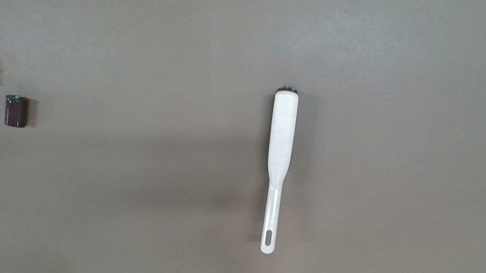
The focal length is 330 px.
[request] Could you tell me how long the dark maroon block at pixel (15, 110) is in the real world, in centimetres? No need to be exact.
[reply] 6 centimetres
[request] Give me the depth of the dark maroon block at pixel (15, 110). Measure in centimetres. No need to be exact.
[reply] 58 centimetres
